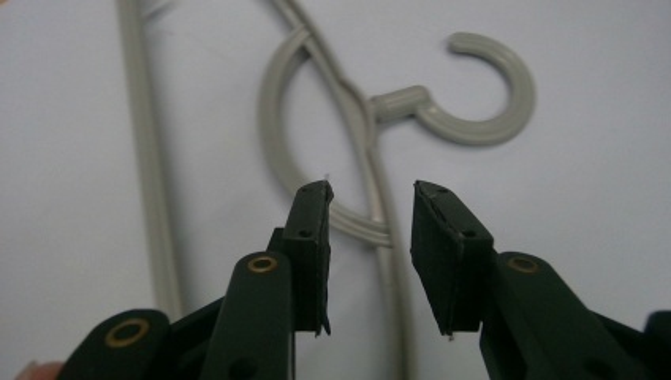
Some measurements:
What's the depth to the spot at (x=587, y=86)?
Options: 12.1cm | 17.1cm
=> 17.1cm
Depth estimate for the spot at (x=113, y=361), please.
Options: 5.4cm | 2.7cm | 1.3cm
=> 5.4cm
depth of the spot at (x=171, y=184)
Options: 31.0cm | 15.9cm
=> 15.9cm
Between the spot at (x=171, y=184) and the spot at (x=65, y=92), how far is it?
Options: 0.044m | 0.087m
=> 0.087m
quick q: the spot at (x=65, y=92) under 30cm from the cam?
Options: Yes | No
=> Yes
